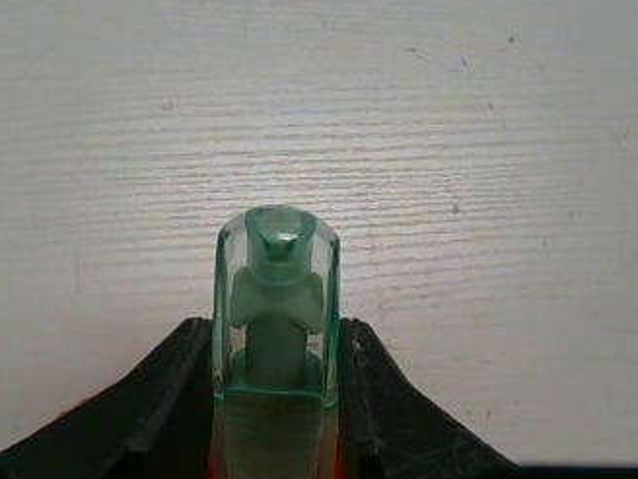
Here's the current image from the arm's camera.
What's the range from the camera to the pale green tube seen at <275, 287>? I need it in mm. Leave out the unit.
135
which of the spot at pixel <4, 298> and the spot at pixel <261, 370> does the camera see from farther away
spot at pixel <4, 298>
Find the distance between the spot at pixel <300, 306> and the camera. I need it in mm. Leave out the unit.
136
